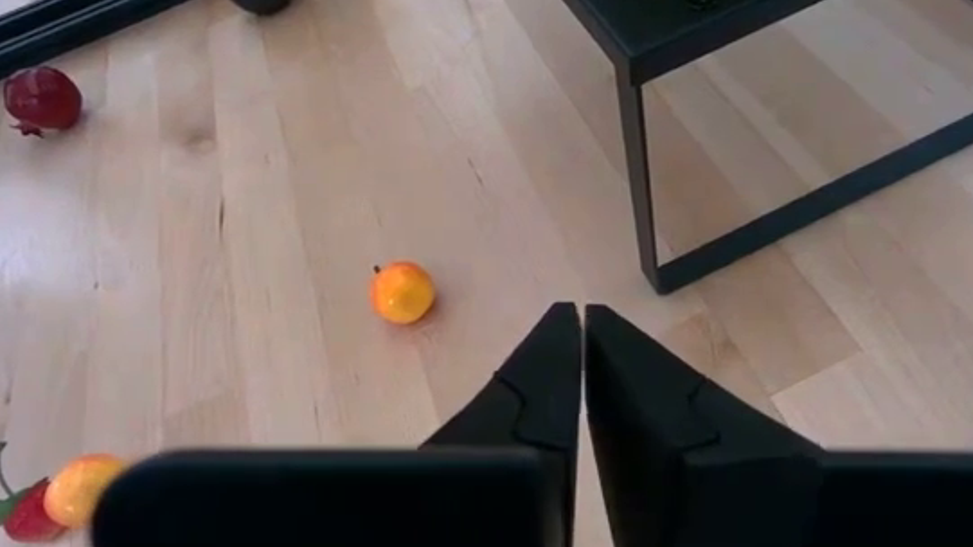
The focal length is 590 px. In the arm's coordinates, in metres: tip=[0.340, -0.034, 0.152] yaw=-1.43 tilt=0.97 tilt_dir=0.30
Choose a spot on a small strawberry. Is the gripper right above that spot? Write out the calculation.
Small strawberry: at (15, 511)
Spot straight below the gripper: (645, 492)
Gap right in the image: about -0.297 m
Gap up in the image: about -0.002 m
Image right, in the arm's axes = (cos(yaw), sin(yaw)) = (cos(-1.43), sin(-1.43)) = (0.140, -0.990)
Image up, in the arm's axes = (-sin(yaw), cos(yaw)) = (0.990, 0.140)
Move = gap right * image right + gap up * image up = -0.297 * (0.140, -0.990) + (-0.002) * (0.990, 0.140) = (-0.044, 0.294) m
New position = tip + move = (0.340, -0.034) + (-0.044, 0.294) = (0.296, 0.260) m
Length of the move = sqrt((-0.044)^2 + 0.294^2) = 0.297 m
Lined up (within 0.02 m)? 0.297 >= 0.02, so no
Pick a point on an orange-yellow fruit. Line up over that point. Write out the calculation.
Orange-yellow fruit: at (83, 479)
Spot straight below the gripper: (645, 492)
Gap right in the image: about -0.257 m
Gap up in the image: about 0.009 m
Image right, in the arm's axes = (cos(yaw), sin(yaw)) = (cos(-1.43), sin(-1.43)) = (0.140, -0.990)
Image up, in the arm's axes = (-sin(yaw), cos(yaw)) = (0.990, 0.140)
Move = gap right * image right + gap up * image up = -0.257 * (0.140, -0.990) + 0.009 * (0.990, 0.140) = (-0.027, 0.256) m
New position = tip + move = (0.340, -0.034) + (-0.027, 0.256) = (0.313, 0.222) m
Length of the move = sqrt((-0.027)^2 + 0.256^2) = 0.257 m
Lined up before moving (within 0.02 m)? 0.257 >= 0.02, so no
